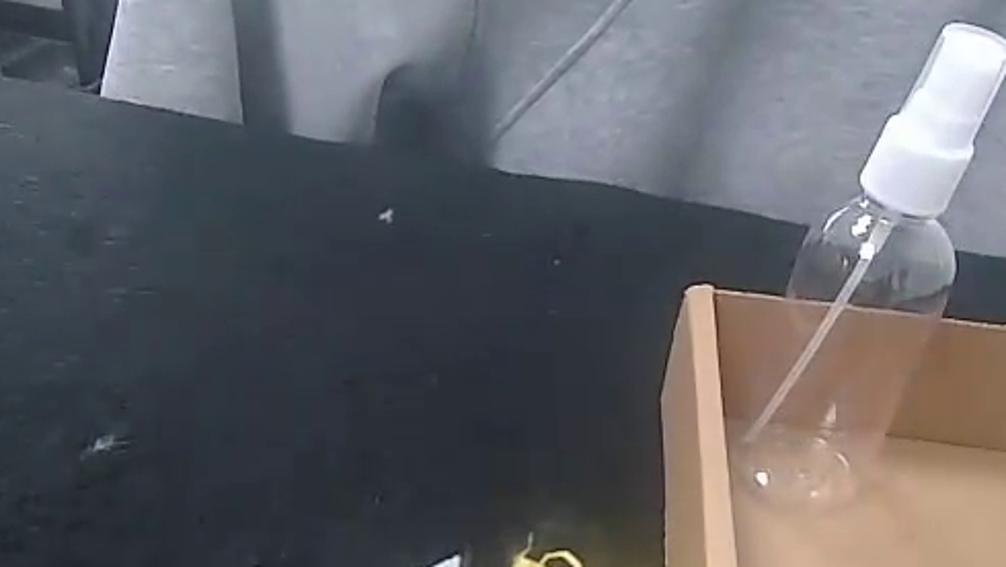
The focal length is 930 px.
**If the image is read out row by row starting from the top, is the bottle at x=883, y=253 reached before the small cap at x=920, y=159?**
no

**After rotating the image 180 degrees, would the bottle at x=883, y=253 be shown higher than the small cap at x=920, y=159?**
yes

